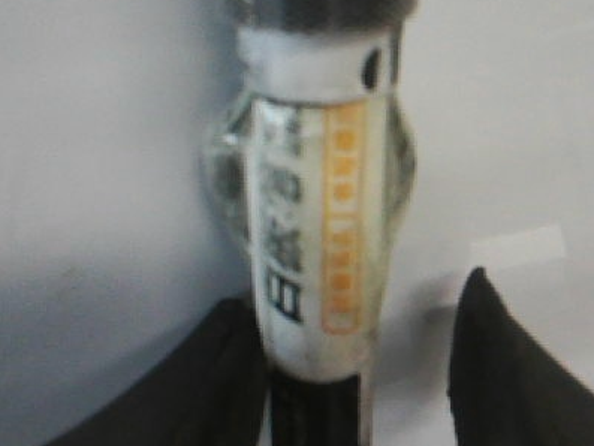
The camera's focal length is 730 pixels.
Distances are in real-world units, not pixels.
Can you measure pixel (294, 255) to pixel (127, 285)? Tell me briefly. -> Around 3.6 cm, point to point.
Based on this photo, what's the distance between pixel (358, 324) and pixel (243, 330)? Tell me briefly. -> Somewhere around 1.7 cm.
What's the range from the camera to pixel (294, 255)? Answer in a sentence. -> It's 9.1 cm away.
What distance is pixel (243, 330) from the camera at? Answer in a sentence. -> It's 10.3 cm away.
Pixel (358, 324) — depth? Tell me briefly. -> 9.7 cm from the camera.
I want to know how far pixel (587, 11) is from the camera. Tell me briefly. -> Somewhere near 10.7 cm.
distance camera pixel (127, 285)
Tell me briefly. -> Roughly 11.6 cm from the viewpoint.
